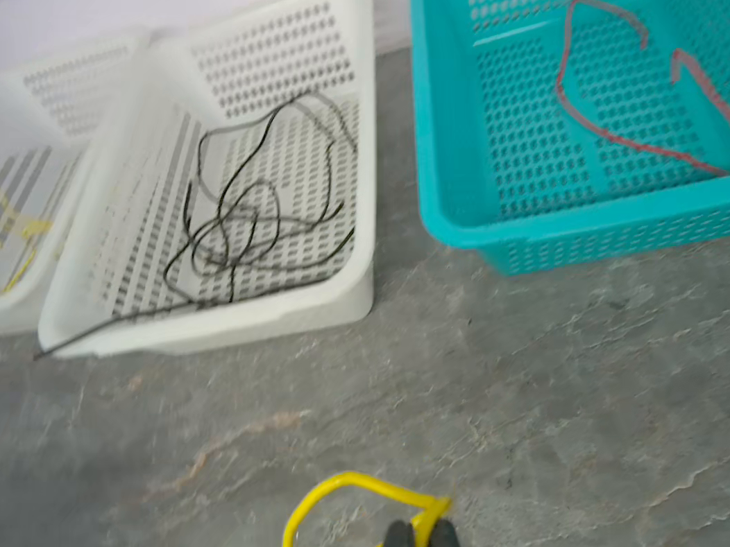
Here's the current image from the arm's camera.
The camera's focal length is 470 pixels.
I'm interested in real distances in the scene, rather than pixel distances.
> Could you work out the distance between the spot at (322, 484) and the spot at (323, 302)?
Estimated: 123 millimetres.
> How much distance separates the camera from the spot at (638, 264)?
Looks like 330 millimetres.
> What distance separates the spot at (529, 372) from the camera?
324 millimetres from the camera.
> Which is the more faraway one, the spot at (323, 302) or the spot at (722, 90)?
The farther one is the spot at (722, 90).
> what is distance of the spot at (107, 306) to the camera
It's 414 millimetres away.
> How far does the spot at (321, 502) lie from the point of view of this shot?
Its depth is about 337 millimetres.
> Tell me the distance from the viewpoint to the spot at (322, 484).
Somewhere near 322 millimetres.
